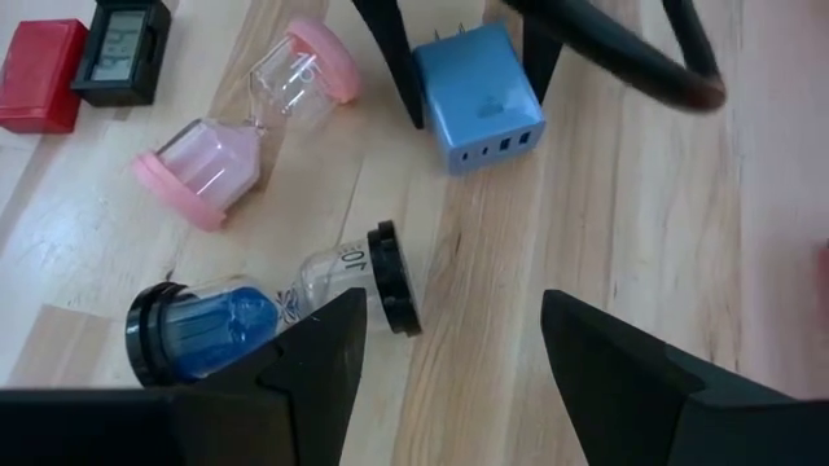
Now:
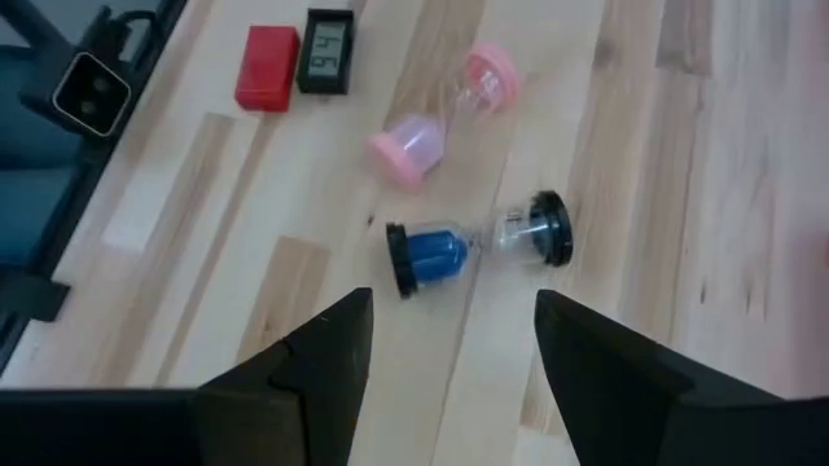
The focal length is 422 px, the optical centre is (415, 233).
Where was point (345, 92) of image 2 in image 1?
[151, 102]
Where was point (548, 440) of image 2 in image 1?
out of view
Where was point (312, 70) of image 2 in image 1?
[99, 75]
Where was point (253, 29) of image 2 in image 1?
[22, 25]
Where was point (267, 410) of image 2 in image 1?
on the gripper
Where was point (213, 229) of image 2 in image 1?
out of view
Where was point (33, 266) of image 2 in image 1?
out of view
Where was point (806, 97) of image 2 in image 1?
[772, 59]
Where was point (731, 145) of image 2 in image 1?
[673, 132]
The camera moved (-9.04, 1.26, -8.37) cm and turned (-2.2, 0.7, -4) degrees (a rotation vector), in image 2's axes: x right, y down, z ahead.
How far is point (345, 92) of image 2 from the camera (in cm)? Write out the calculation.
Match in image 1: (151, 102)
Lens distortion: small
Corrected for the turn = (151, 102) rotated by (2.2, -0.7, 4) degrees = (151, 64)
Parallax in x = 151 - 345 = -194 px
Pixels from centre = 151 - 415 = -264 px
Depth = (focal length * move right - pixels from centre * move ahead) / parallax = (422 * (-9.04) - (-264) * (-8.37)) / (-194) = (-3814.88 - 2209.68) / (-194) = -6024.56 / (-194) = 31.1 cm
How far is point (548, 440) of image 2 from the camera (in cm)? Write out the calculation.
Match in image 1: out of view, so can't triangulate
Depth by eye: about 24.1 cm
